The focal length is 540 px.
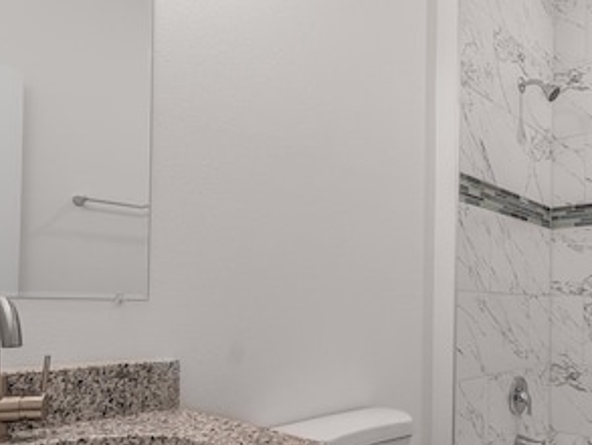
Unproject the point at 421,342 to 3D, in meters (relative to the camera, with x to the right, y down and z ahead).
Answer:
(0.45, 0.44, 1.89)

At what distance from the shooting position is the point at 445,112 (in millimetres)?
2013

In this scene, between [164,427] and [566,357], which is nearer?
[164,427]

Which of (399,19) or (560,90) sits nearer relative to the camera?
(399,19)

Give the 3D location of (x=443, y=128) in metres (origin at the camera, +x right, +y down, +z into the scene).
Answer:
(0.55, -0.34, 2.01)

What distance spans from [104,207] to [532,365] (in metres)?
1.84

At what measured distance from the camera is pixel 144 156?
4.32ft

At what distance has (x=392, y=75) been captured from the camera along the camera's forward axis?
1928 millimetres

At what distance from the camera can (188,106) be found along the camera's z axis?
1404mm

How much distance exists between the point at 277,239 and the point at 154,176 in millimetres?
346

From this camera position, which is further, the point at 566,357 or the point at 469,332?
the point at 566,357

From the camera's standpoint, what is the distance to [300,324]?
1.54 meters

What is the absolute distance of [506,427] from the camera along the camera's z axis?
204cm

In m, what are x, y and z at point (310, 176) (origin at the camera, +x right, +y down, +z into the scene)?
(0.05, -0.12, 1.62)

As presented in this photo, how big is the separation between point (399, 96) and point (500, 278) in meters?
0.82

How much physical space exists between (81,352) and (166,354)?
0.56 ft

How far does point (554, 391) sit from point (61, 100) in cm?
220

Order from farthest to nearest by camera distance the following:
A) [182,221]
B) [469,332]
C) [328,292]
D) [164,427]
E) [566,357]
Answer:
1. [566,357]
2. [469,332]
3. [328,292]
4. [182,221]
5. [164,427]

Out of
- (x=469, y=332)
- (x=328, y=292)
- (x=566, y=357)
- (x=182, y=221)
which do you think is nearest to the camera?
(x=182, y=221)

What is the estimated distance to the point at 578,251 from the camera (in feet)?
7.59

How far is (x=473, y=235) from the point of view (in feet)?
6.56

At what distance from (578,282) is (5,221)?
215 cm

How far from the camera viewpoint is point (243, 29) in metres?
1.52
